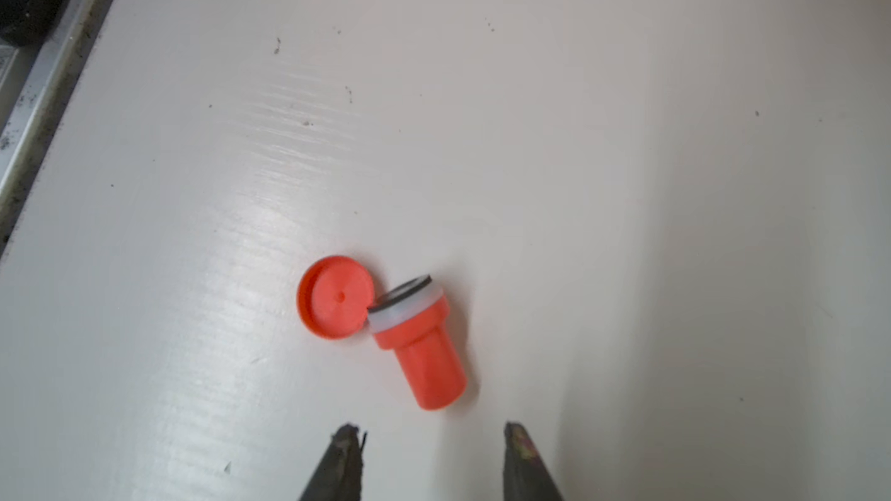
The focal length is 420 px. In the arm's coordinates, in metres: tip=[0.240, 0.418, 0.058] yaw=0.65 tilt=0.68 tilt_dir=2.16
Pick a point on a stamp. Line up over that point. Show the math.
Stamp: pixel (418, 351)
Spot straight below the gripper: (428, 415)
Error right in the image ~ -0.003 m
Error up in the image ~ 0.019 m
Image right, in the arm's axes = (cos(yaw), sin(yaw)) = (cos(0.65), sin(0.65)) = (0.796, 0.605)
Image up, in the arm's axes = (-sin(yaw), cos(yaw)) = (-0.605, 0.796)
Move = error right * image right + error up * image up = -0.003 * (0.796, 0.605) + 0.019 * (-0.605, 0.796) = (-0.014, 0.013) m
Target = tip + move = (0.240, 0.418) + (-0.014, 0.013) = (0.226, 0.431) m
Length of the move = sqrt((-0.014)**2 + 0.013**2) = 0.019 m
Lined up to begin with (within 0.02 m)? 0.019 < 0.02, so yes
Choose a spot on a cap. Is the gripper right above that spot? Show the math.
Cap: pixel (336, 297)
Spot straight below the gripper: (428, 415)
Error right in the image ~ -0.032 m
Error up in the image ~ 0.034 m
Image right, in the arm's axes = (cos(yaw), sin(yaw)) = (cos(0.65), sin(0.65)) = (0.796, 0.605)
Image up, in the arm's axes = (-sin(yaw), cos(yaw)) = (-0.605, 0.796)
Move = error right * image right + error up * image up = -0.032 * (0.796, 0.605) + 0.034 * (-0.605, 0.796) = (-0.046, 0.008) m
Target = tip + move = (0.240, 0.418) + (-0.046, 0.008) = (0.194, 0.426) m
Length of the move = sqrt((-0.046)**2 + 0.008**2) = 0.047 m
Lined up (within 0.02 m)? 0.047 >= 0.02, so no
